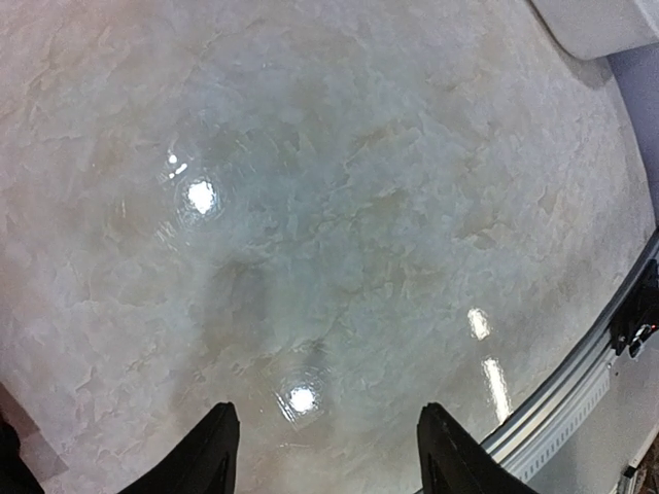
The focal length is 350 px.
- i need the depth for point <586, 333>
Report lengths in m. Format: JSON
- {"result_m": 0.364}
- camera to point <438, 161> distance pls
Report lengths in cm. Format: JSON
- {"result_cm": 28.4}
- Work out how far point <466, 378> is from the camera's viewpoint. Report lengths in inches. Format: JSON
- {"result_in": 11.7}
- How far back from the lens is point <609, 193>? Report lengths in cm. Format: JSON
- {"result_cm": 38.1}
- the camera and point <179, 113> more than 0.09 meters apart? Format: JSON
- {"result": true}
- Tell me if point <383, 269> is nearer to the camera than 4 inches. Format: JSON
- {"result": false}
